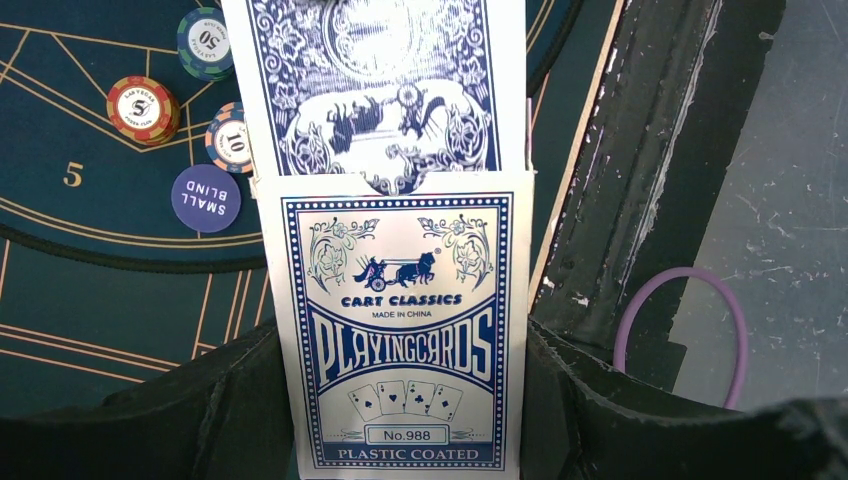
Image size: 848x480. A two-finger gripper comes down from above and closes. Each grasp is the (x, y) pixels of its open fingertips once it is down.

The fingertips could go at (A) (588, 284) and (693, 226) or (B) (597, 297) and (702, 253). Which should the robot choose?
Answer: B

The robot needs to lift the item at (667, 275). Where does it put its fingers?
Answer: [[640, 243], [661, 298]]

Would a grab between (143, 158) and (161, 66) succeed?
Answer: Yes

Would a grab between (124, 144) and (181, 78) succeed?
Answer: Yes

